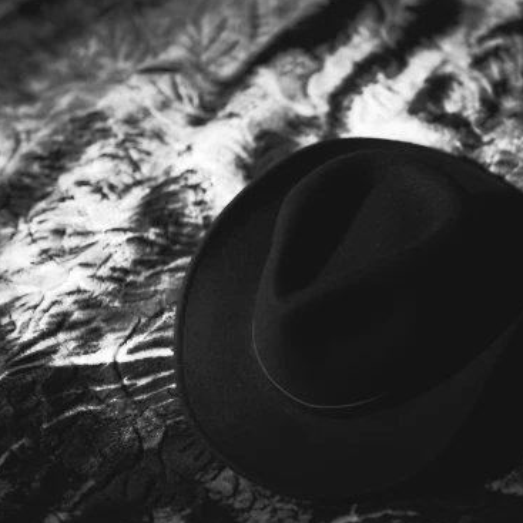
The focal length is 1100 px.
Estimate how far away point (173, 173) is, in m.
1.077
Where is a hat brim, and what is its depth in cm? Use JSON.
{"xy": [271, 413], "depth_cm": 82.4}
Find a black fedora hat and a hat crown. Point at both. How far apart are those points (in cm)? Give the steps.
Black fedora hat: pixel (358, 312), depth: about 74.9 cm
Hat crown: pixel (371, 281), depth: about 73.1 cm
Difference across the image: about 2.4 cm
Depth difference = 74.9 - 73.1 = 1.8 cm
Straight-line distance = sqrt(difference across the image^2 + depth difference^2) = sqrt(2.4^2 + 1.8^2) = 3.0 cm
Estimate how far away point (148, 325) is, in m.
0.968
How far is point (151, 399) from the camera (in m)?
0.922
